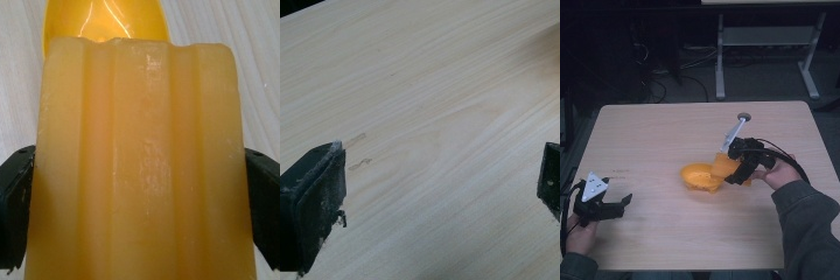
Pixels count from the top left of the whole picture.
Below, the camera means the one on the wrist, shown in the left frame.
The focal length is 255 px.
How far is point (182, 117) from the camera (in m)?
0.082
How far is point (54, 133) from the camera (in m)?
0.080
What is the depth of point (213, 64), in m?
0.086
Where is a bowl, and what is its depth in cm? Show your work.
Position in the image: (104, 20)
Endpoints: (43, 28), (162, 13)
Apparent size = sqrt((162 - 43)^2 + (28 - 13)^2) = 120 px
Real size ≈ 10.1 cm
Depth = focal length * real size / apparent size = 255 * 10.1 / 120 = 21.5 cm
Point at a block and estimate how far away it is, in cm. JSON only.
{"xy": [138, 162], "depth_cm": 7.8}
